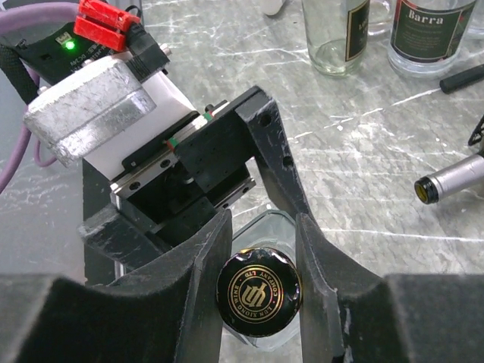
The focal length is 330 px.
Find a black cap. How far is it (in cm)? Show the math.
Pixel: (259, 282)
Edge pixels: (259, 247), (259, 336)
Apparent span = 336 - 247 = 89 px
Physical span: about 2.8 cm
Depth = focal length * physical span / apparent span = 330 * 2.8 / 89 = 10.4 cm
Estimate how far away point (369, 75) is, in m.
0.468
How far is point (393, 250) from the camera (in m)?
0.369
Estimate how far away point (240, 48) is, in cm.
53.5
